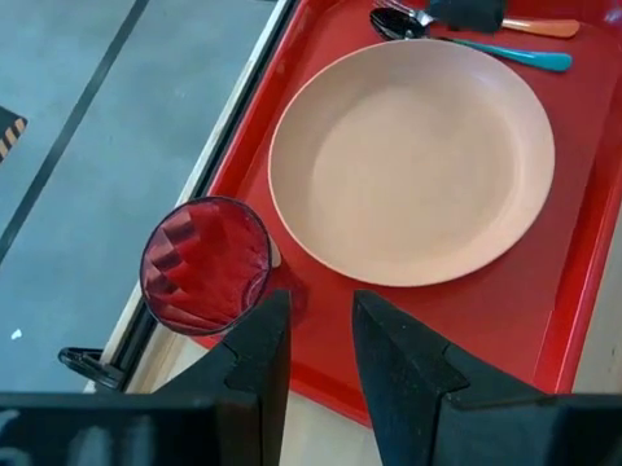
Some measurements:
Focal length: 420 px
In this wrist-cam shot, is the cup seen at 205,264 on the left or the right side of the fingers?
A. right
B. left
B.
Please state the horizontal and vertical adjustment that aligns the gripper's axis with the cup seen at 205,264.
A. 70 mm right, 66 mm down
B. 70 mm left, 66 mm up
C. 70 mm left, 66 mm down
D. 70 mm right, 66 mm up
C.
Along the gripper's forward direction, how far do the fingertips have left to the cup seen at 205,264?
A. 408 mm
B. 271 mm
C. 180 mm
C.
